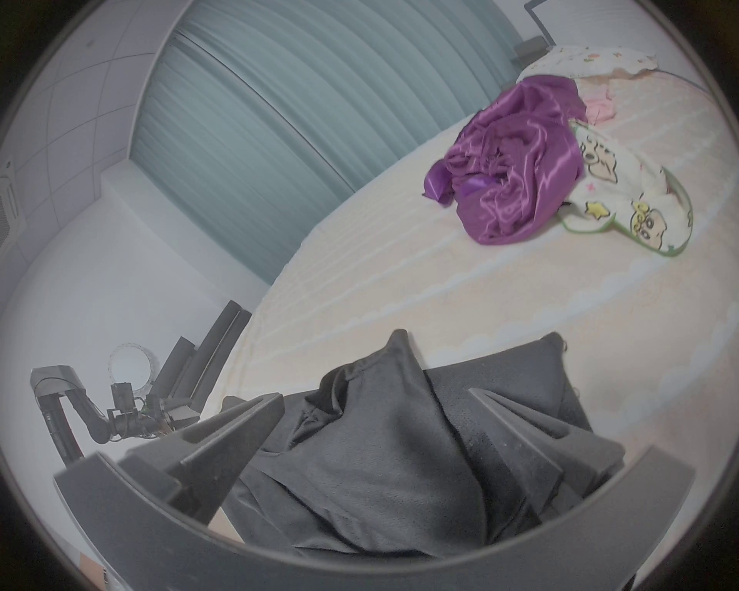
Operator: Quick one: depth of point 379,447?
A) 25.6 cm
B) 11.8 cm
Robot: B
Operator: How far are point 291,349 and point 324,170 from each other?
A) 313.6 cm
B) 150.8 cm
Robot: B
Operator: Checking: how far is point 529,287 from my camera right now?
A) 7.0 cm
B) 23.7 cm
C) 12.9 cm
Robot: C
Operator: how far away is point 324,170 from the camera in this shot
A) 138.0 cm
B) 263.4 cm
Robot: A
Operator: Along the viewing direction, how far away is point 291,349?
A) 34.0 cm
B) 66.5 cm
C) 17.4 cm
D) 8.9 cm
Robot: A
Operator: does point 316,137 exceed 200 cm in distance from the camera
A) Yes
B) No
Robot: B
